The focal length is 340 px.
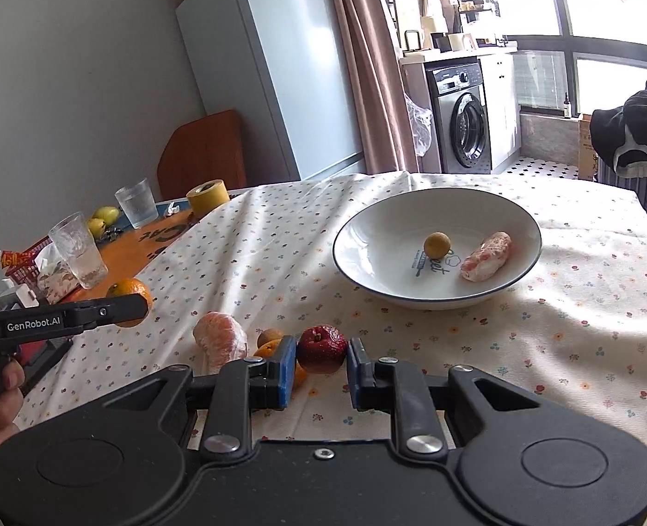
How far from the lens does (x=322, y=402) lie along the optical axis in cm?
23.8

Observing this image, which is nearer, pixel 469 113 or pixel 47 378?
pixel 47 378

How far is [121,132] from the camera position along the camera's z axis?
3.740ft

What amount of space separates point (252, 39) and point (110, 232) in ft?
2.36

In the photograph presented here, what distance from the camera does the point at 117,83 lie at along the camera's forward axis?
1.06 meters

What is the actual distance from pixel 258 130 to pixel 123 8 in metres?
0.85

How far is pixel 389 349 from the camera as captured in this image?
26.3cm

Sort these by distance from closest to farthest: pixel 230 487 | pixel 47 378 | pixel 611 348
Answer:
pixel 230 487, pixel 611 348, pixel 47 378

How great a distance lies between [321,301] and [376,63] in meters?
1.14

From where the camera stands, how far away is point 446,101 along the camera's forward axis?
1537 millimetres

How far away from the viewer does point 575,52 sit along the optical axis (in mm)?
1631

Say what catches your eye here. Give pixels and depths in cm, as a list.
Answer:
- red apple [321,349]: 12.7 cm
- counter [545,327]: 23.0 cm

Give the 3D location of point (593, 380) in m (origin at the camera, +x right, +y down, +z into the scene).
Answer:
(0.191, 0.084, 0.178)

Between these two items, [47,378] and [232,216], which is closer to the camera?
[47,378]

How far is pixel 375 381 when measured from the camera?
9.6 cm

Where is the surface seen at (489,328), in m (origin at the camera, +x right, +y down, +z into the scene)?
(0.133, 0.052, 0.251)

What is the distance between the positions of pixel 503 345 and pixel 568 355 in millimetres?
54

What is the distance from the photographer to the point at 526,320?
0.24 m
